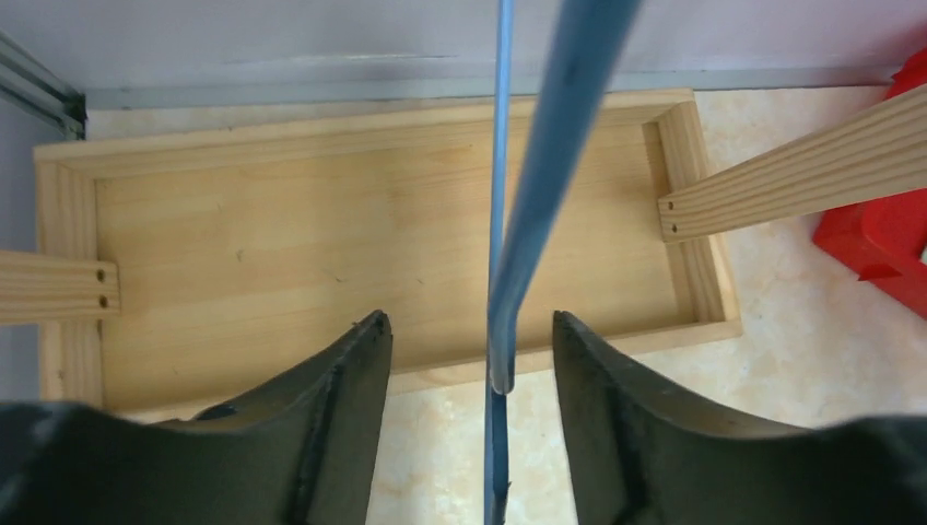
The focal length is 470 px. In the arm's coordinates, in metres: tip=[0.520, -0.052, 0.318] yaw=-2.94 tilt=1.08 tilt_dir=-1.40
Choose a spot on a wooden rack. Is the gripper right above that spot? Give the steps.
Wooden rack: pixel (251, 241)
Where the gripper would land: (449, 349)
Gap right in the picture ≈ -0.181 m
Gap up in the picture ≈ 0.094 m
Picture right, in the arm's axes = (cos(yaw), sin(yaw)) = (cos(-2.94), sin(-2.94)) = (-0.980, -0.200)
Picture up, in the arm's axes = (-sin(yaw), cos(yaw)) = (0.200, -0.980)
Move = gap right * picture right + gap up * picture up = -0.181 * (-0.980, -0.200) + 0.094 * (0.200, -0.980) = (0.196, -0.056) m
New position = tip + move = (0.520, -0.052) + (0.196, -0.056) = (0.716, -0.108) m
Length of the move = sqrt(0.196^2 + (-0.056)^2) = 0.204 m
Lined up (within 0.02 m)? 0.204 >= 0.02, so no
